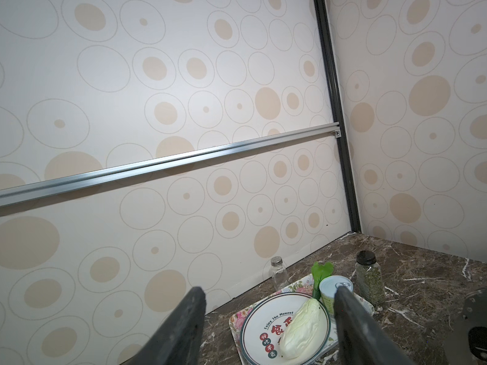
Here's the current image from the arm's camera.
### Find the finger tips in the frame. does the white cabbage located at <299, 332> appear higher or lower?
In the frame, the white cabbage located at <299, 332> appears lower than the finger tips.

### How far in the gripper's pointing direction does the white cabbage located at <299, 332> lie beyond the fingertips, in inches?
Approximately 6.5 in.

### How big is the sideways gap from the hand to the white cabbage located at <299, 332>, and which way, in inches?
Close to 2.4 in right.

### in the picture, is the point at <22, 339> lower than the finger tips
Yes.

